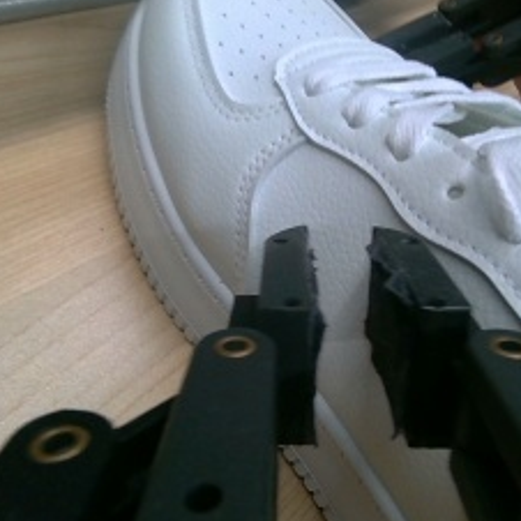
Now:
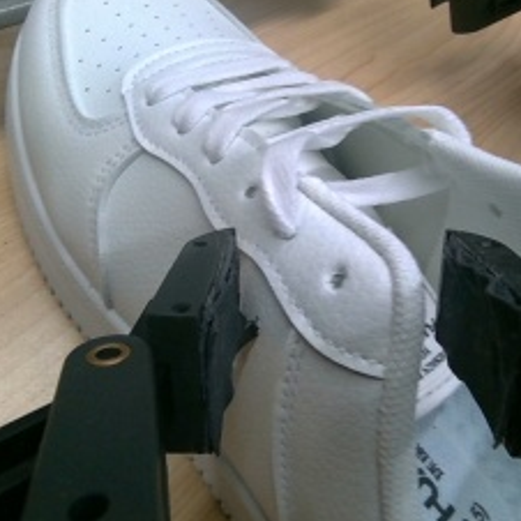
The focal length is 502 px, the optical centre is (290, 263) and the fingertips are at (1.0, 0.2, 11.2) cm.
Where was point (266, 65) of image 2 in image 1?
[416, 70]
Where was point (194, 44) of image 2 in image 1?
[336, 41]
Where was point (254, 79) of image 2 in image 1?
[407, 82]
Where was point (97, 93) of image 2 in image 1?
[244, 78]
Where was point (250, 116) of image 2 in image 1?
[434, 116]
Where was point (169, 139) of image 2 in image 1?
[340, 131]
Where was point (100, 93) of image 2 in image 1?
[247, 79]
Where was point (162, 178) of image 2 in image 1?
[331, 171]
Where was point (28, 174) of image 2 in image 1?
[150, 156]
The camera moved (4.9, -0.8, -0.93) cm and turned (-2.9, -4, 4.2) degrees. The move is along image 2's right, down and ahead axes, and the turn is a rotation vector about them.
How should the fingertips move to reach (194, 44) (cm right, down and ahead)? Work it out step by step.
Same point in image 1: (336, 41)
Lens distortion: small
Corrected for the turn = (336, 41) rotated by (2.9, 4, -4.2) degrees = (355, 4)
Parallax in x = 355 - 194 = 161 px
Pixels from centre = 355 - 290 = 65 px
Depth = (focal length × move right - pixels from centre × move ahead) / parallax = (502 × 4.9 - 65 × (-0.93)) / 161 = (2459.8 - (-60.45)) / 161 = 2520.25 / 161 = 15.7 cm
Right of the camera = (x - centre x) × depth / focal length = (194 - 290) × 15.7 / 502 = -3.0 cm
Down from the camera = (y - centre y) × depth / focal length = (44 - 263) × 15.7 / 502 = -6.8 cm
From the fingertips = (right, down, depth) - fingertips = (-3.0, -6.8, 15.7) - (1.0, 0.2, 11.2) = (-4.0, -7.0, 4.5) cm
Would closing now pinch that exact spot? no
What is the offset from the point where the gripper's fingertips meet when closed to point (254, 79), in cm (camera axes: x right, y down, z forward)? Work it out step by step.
Same point in image 1: (407, 82)
Lens distortion: small
Corrected for the turn = (407, 82) rotated by (2.9, 4, -4.2) degrees = (432, 39)
Parallax in x = 432 - 254 = 178 px
Pixels from centre = 432 - 290 = 142 px
Depth = (focal length × move right - pixels from centre × move ahead) / parallax = (502 × 4.9 - 142 × (-0.93)) / 178 = (2459.8 - (-132.06)) / 178 = 2591.86 / 178 = 14.6 cm
Right of the camera = (x - centre x) × depth / focal length = (254 - 290) × 14.6 / 502 = -1.0 cm
Down from the camera = (y - centre y) × depth / focal length = (79 - 263) × 14.6 / 502 = -5.4 cm
From the fingertips = (right, down, depth) - fingertips = (-1.0, -5.4, 14.6) - (1.0, 0.2, 11.2) = (-2.0, -5.6, 3.4) cm
Would closing now pinch that exact spot? no
